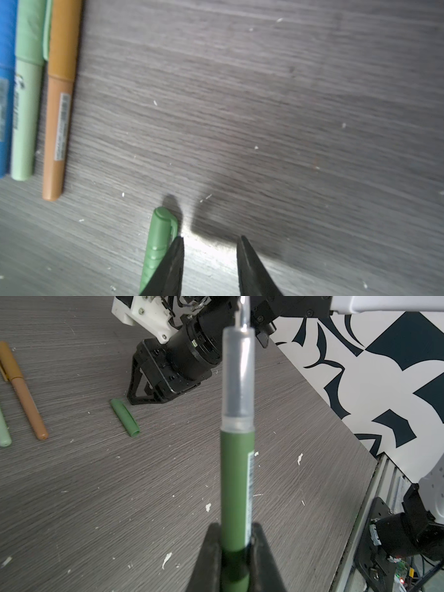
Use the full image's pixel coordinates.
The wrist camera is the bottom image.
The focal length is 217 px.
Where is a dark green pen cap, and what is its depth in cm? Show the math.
Position in the image: (125, 418)
Opposite edges: (114, 398), (136, 435)
Apparent size = √((136 - 114)² + (435 - 398)²) = 43 px
True size ≈ 6.3 cm
Depth = focal length × true size / apparent size = 217 × 6.3 / 43 = 31.8 cm
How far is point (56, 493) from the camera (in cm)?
22.3
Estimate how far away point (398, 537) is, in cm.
38.0
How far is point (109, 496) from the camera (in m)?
0.245
